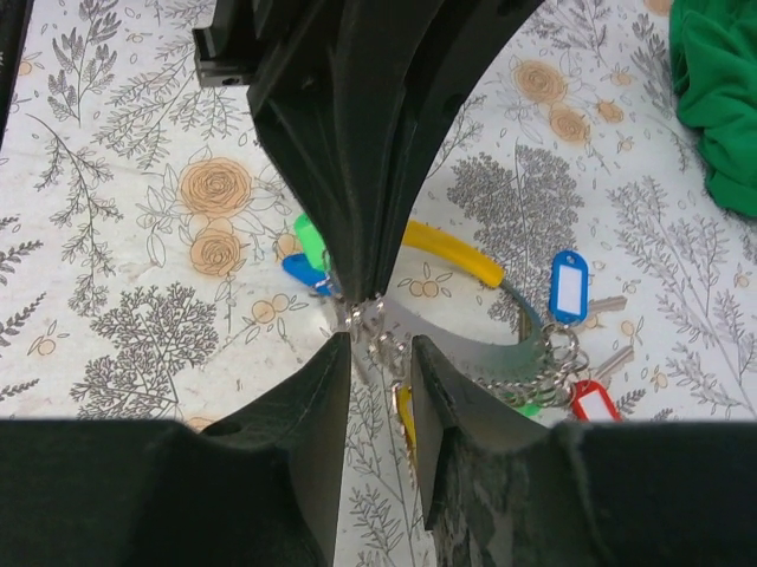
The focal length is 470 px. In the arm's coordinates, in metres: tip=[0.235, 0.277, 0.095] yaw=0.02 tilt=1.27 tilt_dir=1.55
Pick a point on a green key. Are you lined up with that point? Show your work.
Green key: pixel (314, 259)
Where the gripper would land if it went straight down: (355, 394)
Gap right in the picture ≈ -0.024 m
Gap up in the picture ≈ 0.065 m
Picture right, in the arm's axes = (cos(yaw), sin(yaw)) = (cos(0.02), sin(0.02)) = (1.000, 0.020)
Picture up, in the arm's axes = (-sin(yaw), cos(yaw)) = (-0.020, 1.000)
Move = gap right · picture right + gap up · picture up = -0.024 · (1.000, 0.020) + 0.065 · (-0.020, 1.000) = (-0.025, 0.065) m
Goal = tip + move = (0.235, 0.277) + (-0.025, 0.065) = (0.210, 0.342) m
Length of the move = √((-0.025)² + 0.065²) = 0.070 m
Lined up (within 0.02 m)? 0.070 ≥ 0.02, so no
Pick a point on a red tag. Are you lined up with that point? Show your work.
Red tag: pixel (593, 404)
Where the gripper would land if it went straight down: (355, 394)
Gap right in the picture ≈ 0.127 m
Gap up in the picture ≈ -0.003 m
Picture right, in the arm's axes = (cos(yaw), sin(yaw)) = (cos(0.02), sin(0.02)) = (1.000, 0.020)
Picture up, in the arm's axes = (-sin(yaw), cos(yaw)) = (-0.020, 1.000)
Move = gap right · picture right + gap up · picture up = 0.127 · (1.000, 0.020) + (-0.003) · (-0.020, 1.000) = (0.127, 0.000) m
Goal = tip + move = (0.235, 0.277) + (0.127, 0.000) = (0.362, 0.277) m
Length of the move = √(0.127² + 0.000²) = 0.127 m
Lined up (within 0.02 m)? 0.127 ≥ 0.02, so no
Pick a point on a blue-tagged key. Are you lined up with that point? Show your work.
Blue-tagged key: pixel (569, 295)
Where the gripper would land if it went straight down: (355, 394)
Gap right in the picture ≈ 0.123 m
Gap up in the picture ≈ 0.060 m
Picture right, in the arm's axes = (cos(yaw), sin(yaw)) = (cos(0.02), sin(0.02)) = (1.000, 0.020)
Picture up, in the arm's axes = (-sin(yaw), cos(yaw)) = (-0.020, 1.000)
Move = gap right · picture right + gap up · picture up = 0.123 · (1.000, 0.020) + 0.060 · (-0.020, 1.000) = (0.122, 0.062) m
Goal = tip + move = (0.235, 0.277) + (0.122, 0.062) = (0.357, 0.339) m
Length of the move = √(0.122² + 0.062²) = 0.137 m
Lined up (within 0.02 m)? 0.137 ≥ 0.02, so no
